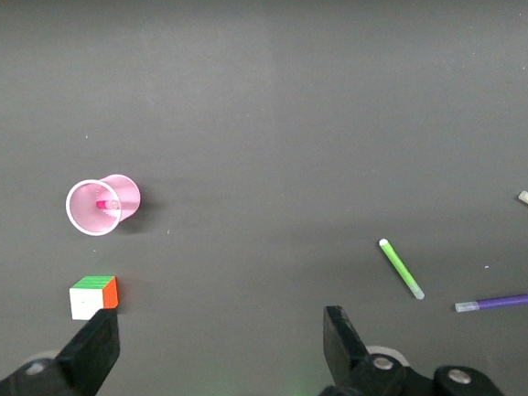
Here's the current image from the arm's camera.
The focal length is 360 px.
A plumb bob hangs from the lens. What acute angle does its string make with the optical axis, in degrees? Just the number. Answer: 11
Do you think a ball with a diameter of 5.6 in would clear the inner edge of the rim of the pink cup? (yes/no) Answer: no
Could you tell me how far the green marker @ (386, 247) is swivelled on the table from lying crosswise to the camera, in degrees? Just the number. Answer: 55
